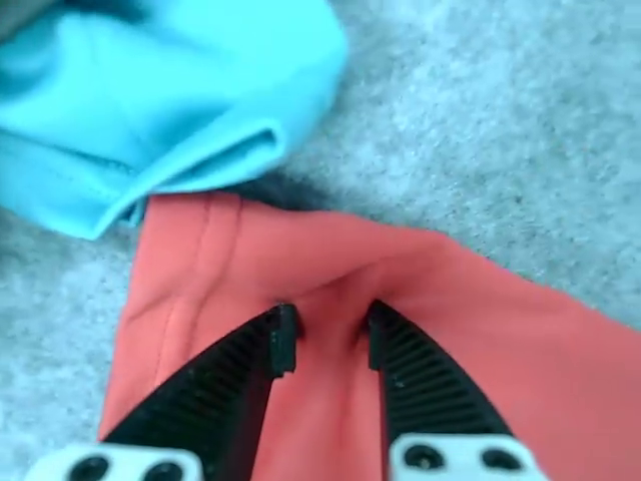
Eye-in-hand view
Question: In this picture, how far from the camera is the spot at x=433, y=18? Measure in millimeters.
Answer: Approx. 93 mm.

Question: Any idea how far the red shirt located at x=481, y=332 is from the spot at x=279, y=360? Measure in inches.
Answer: Approx. 2 in.

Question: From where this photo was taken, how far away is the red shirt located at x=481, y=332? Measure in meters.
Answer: Approx. 0.12 m.

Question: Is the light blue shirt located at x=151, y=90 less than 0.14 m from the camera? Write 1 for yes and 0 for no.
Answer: 1

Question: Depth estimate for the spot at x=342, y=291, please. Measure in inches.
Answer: Approx. 5 in.

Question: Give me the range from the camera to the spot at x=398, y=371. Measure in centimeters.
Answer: Approx. 10 cm.

